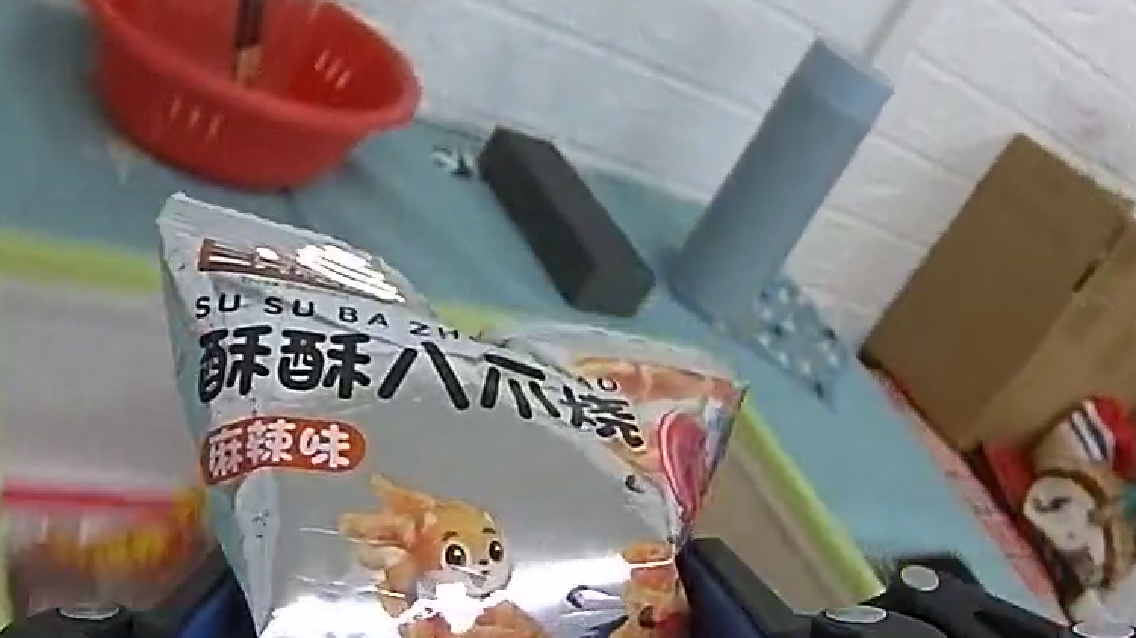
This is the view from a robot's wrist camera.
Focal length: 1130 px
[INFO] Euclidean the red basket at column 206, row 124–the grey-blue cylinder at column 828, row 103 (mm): 359
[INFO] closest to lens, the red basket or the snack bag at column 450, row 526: snack bag
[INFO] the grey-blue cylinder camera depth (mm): 643
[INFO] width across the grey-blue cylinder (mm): 59
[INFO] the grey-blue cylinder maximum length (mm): 184
